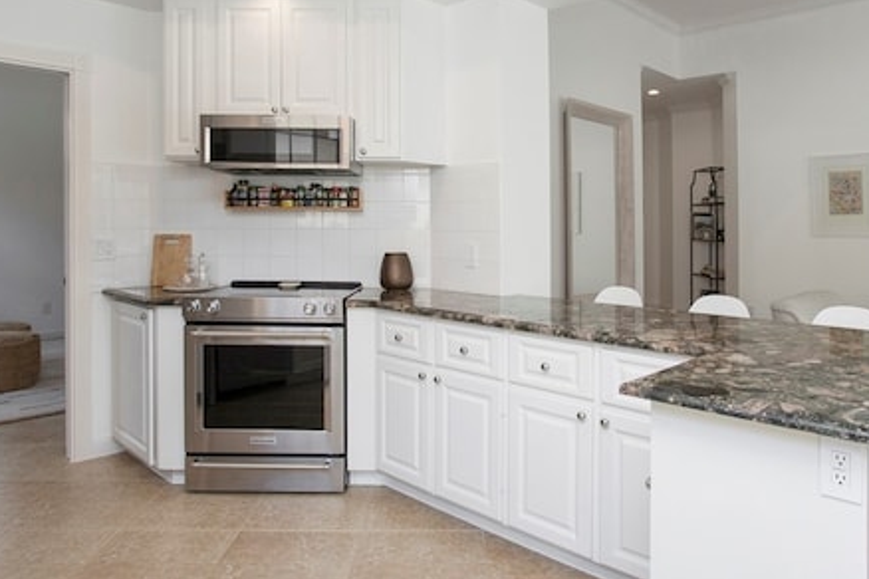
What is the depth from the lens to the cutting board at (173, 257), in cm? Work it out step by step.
Edges: (170, 233), (170, 286)
True span across the view ≈ 29.9 cm
Span in pixels = 286 − 233 = 53 px
Focal length ≈ 650 px
Depth = focal length × true span ÷ span in pixels = 650 × 29.9 ÷ 53 = 366.7 cm
